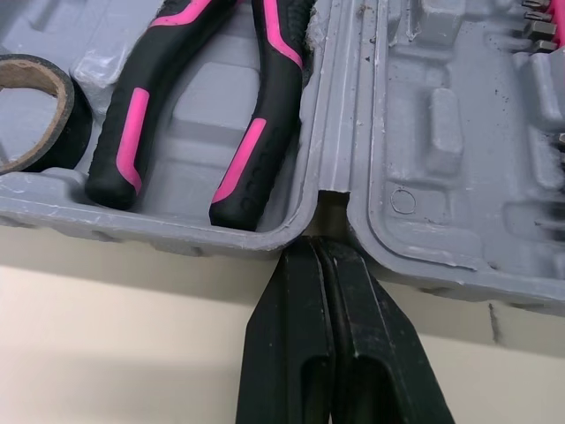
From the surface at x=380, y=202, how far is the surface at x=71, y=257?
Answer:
Somewhere around 8.6 cm.
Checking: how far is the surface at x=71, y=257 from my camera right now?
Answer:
Roughly 9.7 cm.
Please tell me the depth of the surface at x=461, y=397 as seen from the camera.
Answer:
8.8 cm, roughly.
